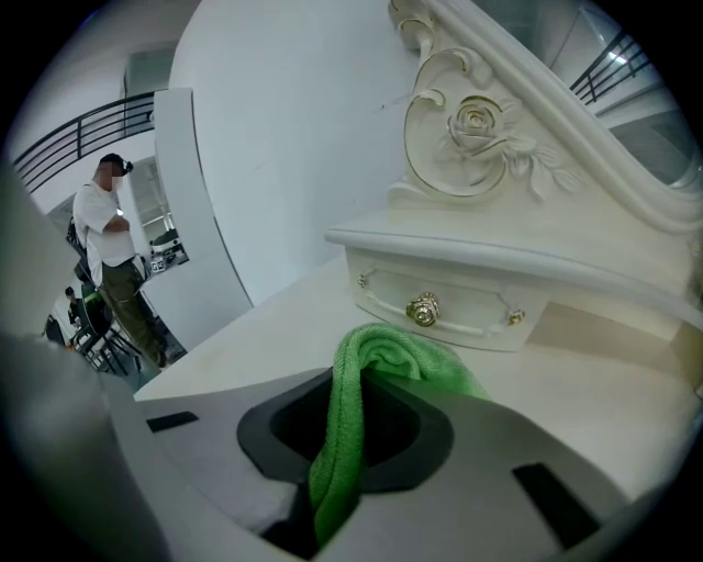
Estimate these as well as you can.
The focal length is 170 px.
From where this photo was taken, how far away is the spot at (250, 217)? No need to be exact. Approx. 54 centimeters.
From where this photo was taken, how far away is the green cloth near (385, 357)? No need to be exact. Approx. 11 centimeters.
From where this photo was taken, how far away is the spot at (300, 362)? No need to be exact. Approx. 14 centimeters.
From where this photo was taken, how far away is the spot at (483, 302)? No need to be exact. Approx. 9 centimeters.
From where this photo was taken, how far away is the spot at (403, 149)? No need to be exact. Approx. 19 centimeters.
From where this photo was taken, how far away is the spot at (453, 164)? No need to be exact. Approx. 15 centimeters.
